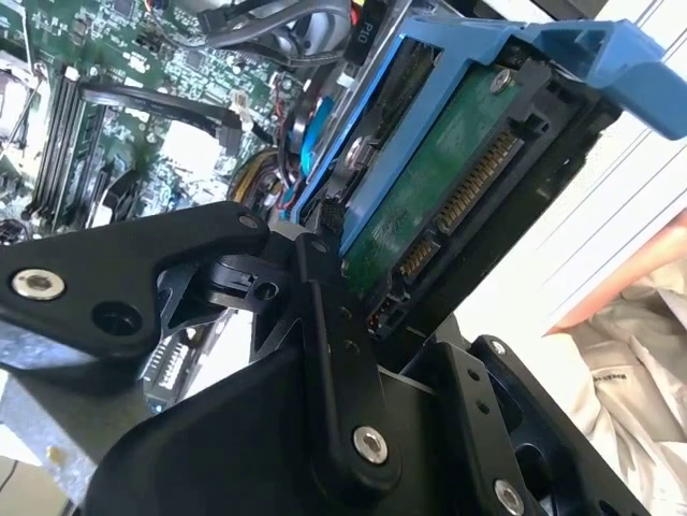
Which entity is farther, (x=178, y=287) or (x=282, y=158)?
(x=282, y=158)

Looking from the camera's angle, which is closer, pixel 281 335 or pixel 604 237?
pixel 281 335

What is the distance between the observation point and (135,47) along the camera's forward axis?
32.9cm

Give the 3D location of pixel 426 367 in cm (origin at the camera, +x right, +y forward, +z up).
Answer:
(2.1, 10.4, -2.7)

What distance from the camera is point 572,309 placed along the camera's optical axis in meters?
0.517

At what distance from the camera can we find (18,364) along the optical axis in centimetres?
6.1

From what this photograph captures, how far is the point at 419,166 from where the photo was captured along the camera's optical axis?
11.6cm

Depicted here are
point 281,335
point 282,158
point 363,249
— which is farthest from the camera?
point 282,158

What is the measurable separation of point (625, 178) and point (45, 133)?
0.531m

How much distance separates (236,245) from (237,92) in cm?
28.8

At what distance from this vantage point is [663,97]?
72 millimetres

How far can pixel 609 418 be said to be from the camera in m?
0.568

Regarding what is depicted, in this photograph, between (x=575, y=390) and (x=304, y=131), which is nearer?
(x=304, y=131)

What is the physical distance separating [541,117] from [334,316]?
0.187ft

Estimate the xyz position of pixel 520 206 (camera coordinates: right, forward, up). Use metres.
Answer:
(0.037, 0.089, 0.011)

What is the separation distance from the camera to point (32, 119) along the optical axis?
354mm

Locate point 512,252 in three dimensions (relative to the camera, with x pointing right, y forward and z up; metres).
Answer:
(0.182, 0.452, 0.005)

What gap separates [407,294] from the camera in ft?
0.346

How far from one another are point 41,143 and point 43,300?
38.6cm

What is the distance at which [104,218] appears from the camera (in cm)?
32.7

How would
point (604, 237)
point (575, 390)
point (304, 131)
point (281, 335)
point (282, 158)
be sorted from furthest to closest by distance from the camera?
point (575, 390), point (604, 237), point (282, 158), point (304, 131), point (281, 335)

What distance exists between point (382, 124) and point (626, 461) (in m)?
0.617

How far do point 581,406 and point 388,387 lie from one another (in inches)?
24.01
